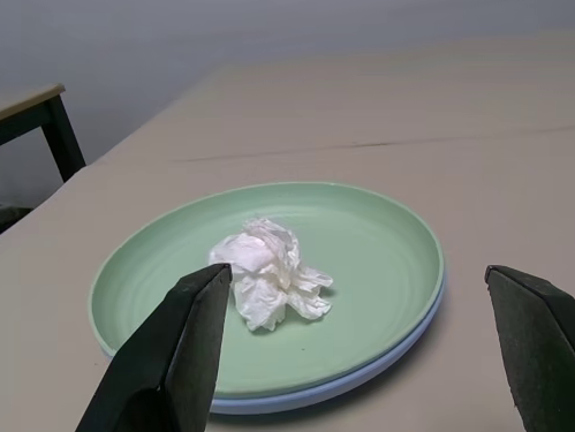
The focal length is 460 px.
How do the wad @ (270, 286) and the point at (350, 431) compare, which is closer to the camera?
point at (350, 431)
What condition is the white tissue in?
Crumpled up
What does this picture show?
It shows a robot gripper's dark fingers near a round dish holding a piece of white tissue on a table.
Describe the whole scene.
A pale green plate sits on top of a blue one on a wide beige table, with something white and papery lying on it. Two dark gripper fingers reach in from the bottom and right of the view. Behind the table is a plain grey wall, with part of a wooden-topped piece of furniture with a dark leg at the left.
